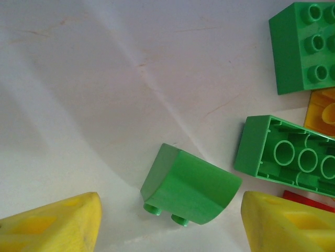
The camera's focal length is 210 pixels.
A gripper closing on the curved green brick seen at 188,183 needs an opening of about 39 mm.
